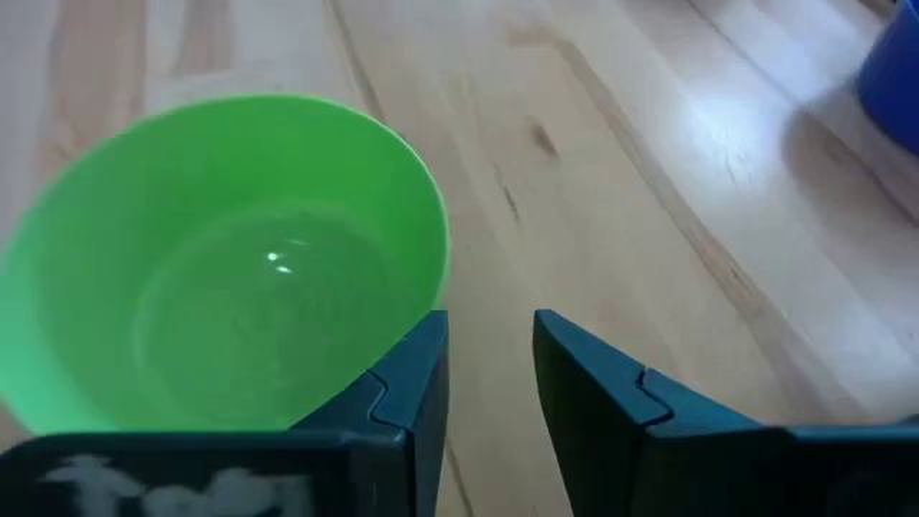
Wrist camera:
Increasing the gripper's distance from the blue bowl at x=888, y=81 requires a lateral move to the left.
The blue bowl at x=888, y=81 is placed, relative to the green bowl at x=227, y=260, to the right in this shot.
Along the image's vertical axis, the blue bowl at x=888, y=81 is displaced from the green bowl at x=227, y=260 in this direction: up.
